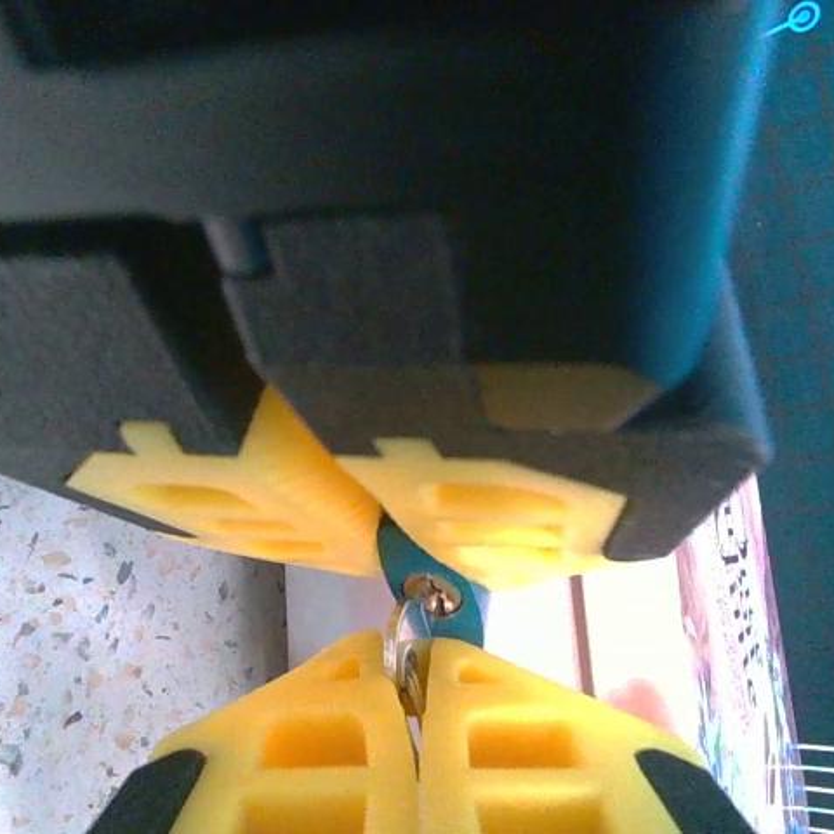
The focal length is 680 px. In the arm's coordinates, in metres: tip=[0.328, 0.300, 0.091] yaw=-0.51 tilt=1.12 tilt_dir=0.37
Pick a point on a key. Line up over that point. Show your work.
Key: at (409, 647)
Going straight down, the gripper lands at: (110, 666)
Error right in the picture ≈ -0.010 m, after correcting for the viewing angle (in raw pixels, the point is right of the landing spot)
Error up in the picture ≈ 0.004 m
Picture right, in the arm's axes = (cos(yaw), sin(yaw)) = (cos(-0.51), sin(-0.51)) = (0.873, -0.488)
Picture up, in the arm's axes = (-sin(yaw), cos(yaw)) = (0.488, 0.873)
Move = error right · picture right + error up · picture up = -0.010 · (0.873, -0.488) + 0.004 · (0.488, 0.873) = (-0.007, 0.008) m
Goal = tip + move = (0.328, 0.300) + (-0.007, 0.008) = (0.321, 0.308) m
Length of the move = √((-0.007)² + 0.008²) = 0.011 m
Lined up before the move (within 0.02 m)? 0.011 < 0.02, so yes
